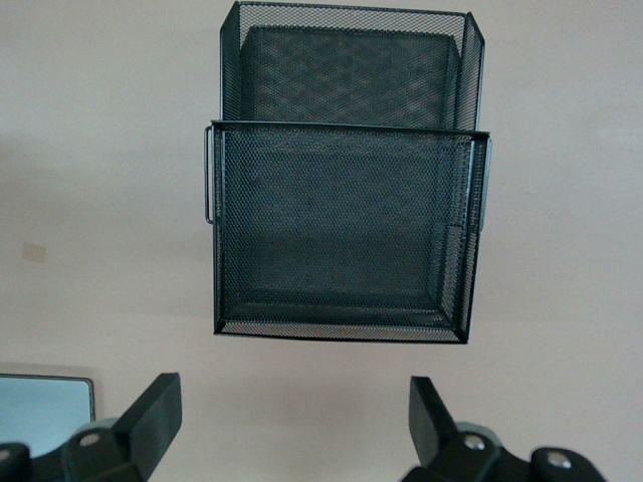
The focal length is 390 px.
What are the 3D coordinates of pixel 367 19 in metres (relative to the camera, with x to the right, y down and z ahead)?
(0.052, -0.271, 0.469)

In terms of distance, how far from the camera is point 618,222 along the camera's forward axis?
20.17 inches

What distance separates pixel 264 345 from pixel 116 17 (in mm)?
456

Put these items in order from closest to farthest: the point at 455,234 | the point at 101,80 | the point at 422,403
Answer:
the point at 422,403, the point at 455,234, the point at 101,80

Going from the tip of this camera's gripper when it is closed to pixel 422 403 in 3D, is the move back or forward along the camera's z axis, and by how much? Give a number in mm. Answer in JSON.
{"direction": "back", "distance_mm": 37}

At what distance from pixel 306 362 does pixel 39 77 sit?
19.72 inches

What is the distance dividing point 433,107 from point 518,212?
0.178 meters

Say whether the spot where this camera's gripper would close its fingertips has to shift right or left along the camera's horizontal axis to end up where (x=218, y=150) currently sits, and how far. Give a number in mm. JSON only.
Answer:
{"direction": "left", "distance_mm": 87}

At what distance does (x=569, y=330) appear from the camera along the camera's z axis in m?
0.536

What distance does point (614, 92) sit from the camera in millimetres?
485

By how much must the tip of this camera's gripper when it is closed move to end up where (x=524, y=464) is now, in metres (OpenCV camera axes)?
(0.064, -0.001, -0.061)

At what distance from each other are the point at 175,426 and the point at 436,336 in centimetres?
28.9

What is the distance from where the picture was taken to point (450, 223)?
1.433 feet

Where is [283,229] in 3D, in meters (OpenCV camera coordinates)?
(-0.053, -0.017, 0.509)

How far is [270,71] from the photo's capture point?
0.478 meters

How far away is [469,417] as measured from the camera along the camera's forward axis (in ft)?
1.827

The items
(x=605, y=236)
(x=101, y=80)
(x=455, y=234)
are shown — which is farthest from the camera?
(x=605, y=236)

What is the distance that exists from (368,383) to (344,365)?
0.144ft

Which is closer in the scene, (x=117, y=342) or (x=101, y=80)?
(x=101, y=80)

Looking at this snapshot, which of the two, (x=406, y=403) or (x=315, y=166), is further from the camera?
(x=406, y=403)

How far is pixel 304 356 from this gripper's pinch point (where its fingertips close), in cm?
39.1

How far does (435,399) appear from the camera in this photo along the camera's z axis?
130 millimetres

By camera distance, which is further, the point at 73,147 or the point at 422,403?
the point at 73,147

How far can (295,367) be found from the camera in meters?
0.543

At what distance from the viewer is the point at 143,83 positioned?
480 millimetres

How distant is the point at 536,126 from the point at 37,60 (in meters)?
0.628

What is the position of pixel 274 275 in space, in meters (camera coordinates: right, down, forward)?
(-0.066, 0.044, 0.520)
